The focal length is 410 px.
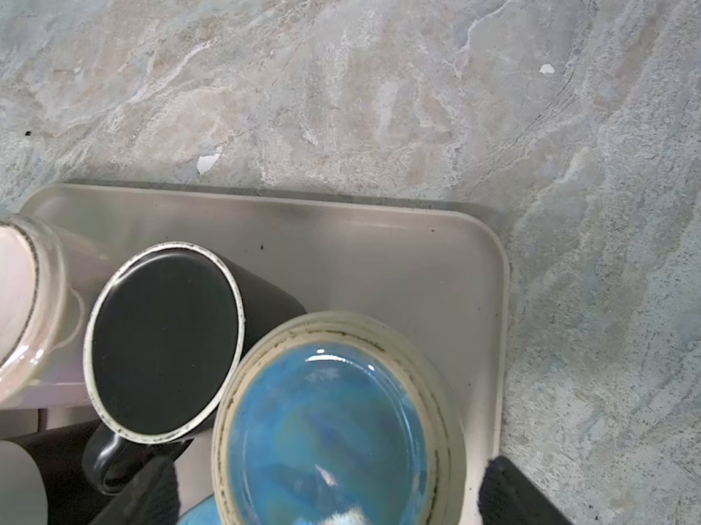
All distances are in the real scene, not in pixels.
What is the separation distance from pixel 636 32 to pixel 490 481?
0.979 feet

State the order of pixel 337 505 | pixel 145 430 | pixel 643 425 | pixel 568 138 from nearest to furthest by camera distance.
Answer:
pixel 337 505, pixel 145 430, pixel 643 425, pixel 568 138

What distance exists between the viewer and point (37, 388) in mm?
177

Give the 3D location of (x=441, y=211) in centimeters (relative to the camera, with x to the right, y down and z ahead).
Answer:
(5.4, -2.9, 25.6)

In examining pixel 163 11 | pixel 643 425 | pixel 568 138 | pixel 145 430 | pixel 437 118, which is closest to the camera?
pixel 145 430

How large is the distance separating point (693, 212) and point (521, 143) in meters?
0.096

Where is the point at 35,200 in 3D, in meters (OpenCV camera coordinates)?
(-0.266, -0.049, 0.328)

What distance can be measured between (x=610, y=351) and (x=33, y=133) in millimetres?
476

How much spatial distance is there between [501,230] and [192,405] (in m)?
0.195

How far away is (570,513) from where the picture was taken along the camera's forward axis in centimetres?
21.7

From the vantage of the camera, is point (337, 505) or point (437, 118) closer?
point (337, 505)

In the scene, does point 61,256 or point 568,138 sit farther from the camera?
point 568,138

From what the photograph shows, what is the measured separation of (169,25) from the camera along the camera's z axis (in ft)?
1.202

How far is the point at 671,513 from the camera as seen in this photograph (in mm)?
210

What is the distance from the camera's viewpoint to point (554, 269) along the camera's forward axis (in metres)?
0.248

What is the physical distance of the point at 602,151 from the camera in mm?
260

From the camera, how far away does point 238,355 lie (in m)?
0.167

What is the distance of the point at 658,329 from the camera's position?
23.1cm

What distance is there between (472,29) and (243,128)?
18.3 cm

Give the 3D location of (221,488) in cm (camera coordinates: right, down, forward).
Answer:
(-4.3, 7.0, 13.7)

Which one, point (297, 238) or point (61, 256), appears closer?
point (61, 256)

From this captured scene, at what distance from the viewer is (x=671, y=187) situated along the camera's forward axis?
0.247 metres

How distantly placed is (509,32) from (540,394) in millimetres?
226
